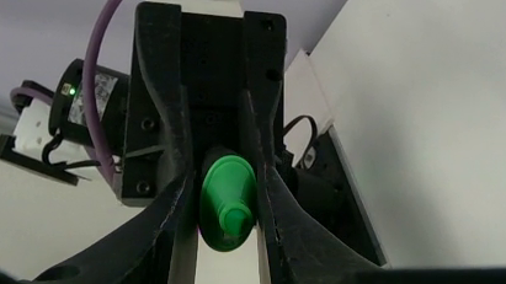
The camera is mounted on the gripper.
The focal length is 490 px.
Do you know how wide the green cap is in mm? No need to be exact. 14 millimetres
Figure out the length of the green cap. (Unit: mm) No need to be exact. 27 millimetres
